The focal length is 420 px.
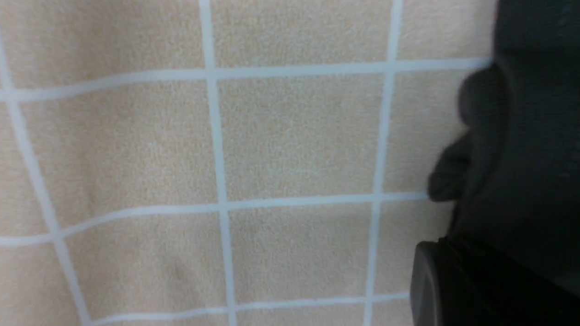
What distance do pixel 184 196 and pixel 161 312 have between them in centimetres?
4.4

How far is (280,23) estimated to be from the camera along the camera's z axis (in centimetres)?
10.4

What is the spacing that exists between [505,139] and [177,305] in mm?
110

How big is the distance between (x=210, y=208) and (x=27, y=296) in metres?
0.066

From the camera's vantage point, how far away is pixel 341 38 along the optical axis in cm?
10.7

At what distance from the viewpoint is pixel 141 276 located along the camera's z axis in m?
0.131

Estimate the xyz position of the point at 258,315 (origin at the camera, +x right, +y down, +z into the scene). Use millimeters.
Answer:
(-11, 52, 141)

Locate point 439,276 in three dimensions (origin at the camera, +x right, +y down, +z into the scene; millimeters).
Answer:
(33, 25, 92)

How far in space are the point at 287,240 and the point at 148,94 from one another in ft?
0.196

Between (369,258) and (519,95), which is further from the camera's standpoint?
(369,258)

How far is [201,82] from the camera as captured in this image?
0.108 metres

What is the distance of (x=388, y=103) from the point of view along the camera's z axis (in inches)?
4.55

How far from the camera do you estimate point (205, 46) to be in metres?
0.104

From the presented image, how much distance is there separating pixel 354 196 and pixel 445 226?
0.108ft

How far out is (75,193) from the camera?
4.64 inches

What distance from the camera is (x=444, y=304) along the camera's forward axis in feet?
0.267

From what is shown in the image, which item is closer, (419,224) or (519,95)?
(519,95)

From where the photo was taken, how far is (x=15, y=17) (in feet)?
0.321

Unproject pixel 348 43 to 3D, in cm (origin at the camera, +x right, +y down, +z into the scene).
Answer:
(1.5, -3.1, 10.7)
